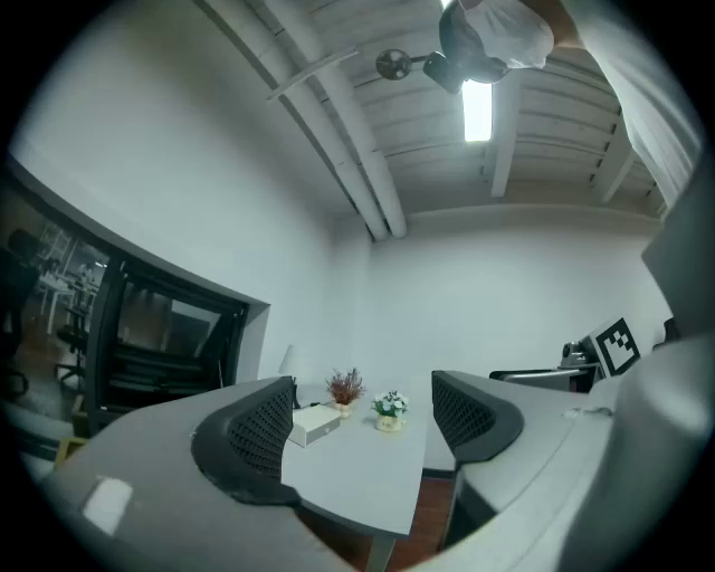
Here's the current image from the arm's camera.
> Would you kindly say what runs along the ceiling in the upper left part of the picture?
Long pale pipes
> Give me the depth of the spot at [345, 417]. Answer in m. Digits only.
0.75
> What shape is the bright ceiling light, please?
A long rectangle
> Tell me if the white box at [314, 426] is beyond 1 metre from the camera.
No
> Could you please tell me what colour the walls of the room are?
The walls are white.
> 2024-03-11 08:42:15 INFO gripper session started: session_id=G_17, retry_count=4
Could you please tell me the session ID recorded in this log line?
The session ID is G_17.
